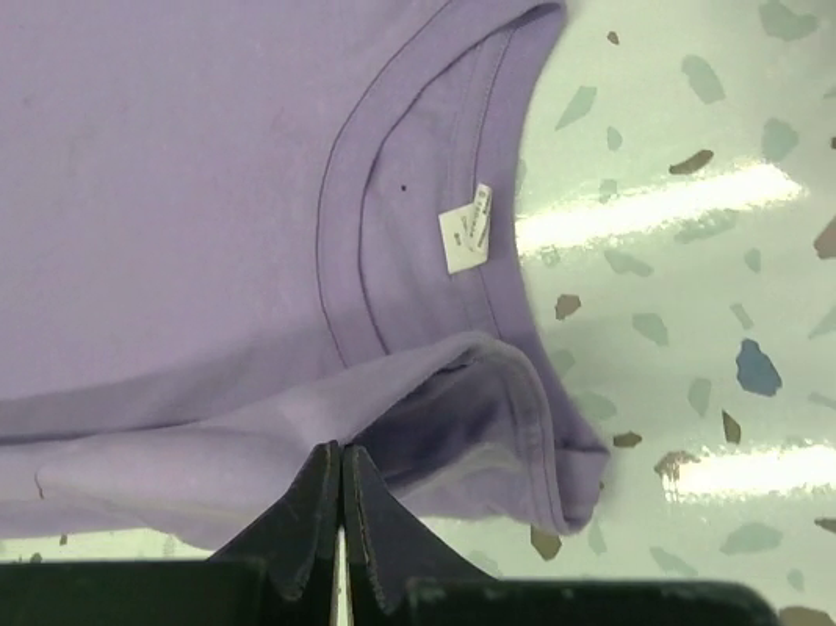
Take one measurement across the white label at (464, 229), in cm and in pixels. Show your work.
Real size ≈ 1.9 cm
Edge pixels: (442, 229), (489, 229)
Size in the image = 489 - 442 = 47 px
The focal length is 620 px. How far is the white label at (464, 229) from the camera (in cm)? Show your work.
Depth = focal length * real size / size in the image = 620 * 1.9 / 47 = 25.1 cm
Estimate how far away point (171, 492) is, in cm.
26.5
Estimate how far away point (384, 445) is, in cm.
25.0
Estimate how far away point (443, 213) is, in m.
0.254
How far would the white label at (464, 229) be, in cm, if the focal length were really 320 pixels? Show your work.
Depth = focal length * real size / size in the image = 320 * 1.9 / 47 = 12.9 cm
